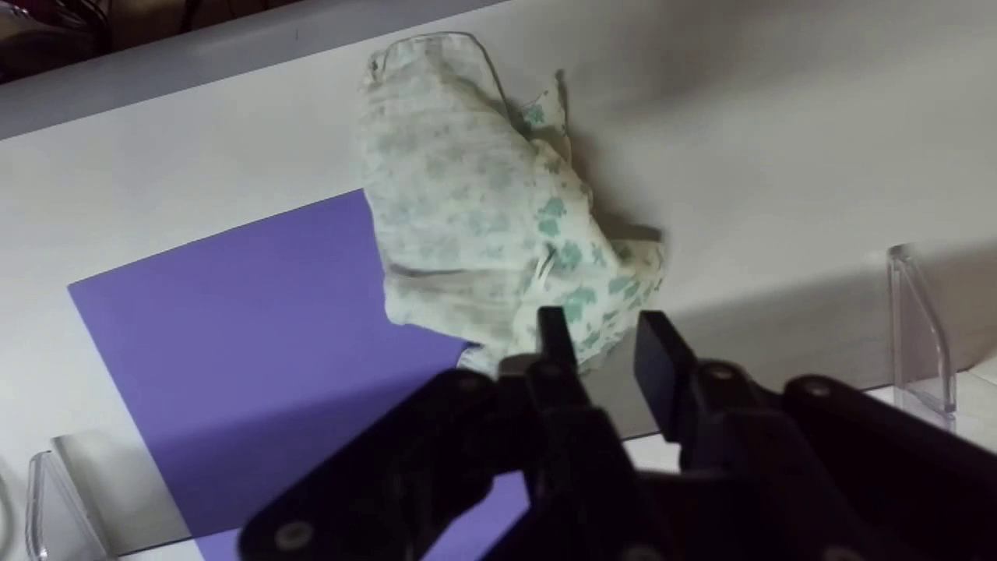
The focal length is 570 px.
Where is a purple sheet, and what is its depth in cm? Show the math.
Pixel: (249, 336)
Edge pixels: (132, 417), (382, 290)
Apparent size = sqrt((382 - 132)^2 + (417 - 290)^2) = 280 px
Actual size: about 20.3 cm
Depth = focal length * actual size / apparent size = 570 * 20.3 / 280 = 41.3 cm
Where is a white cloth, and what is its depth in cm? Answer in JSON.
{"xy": [467, 187], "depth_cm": 36.7}
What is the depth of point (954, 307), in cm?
41.9
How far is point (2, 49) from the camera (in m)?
0.382
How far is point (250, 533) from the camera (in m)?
0.080
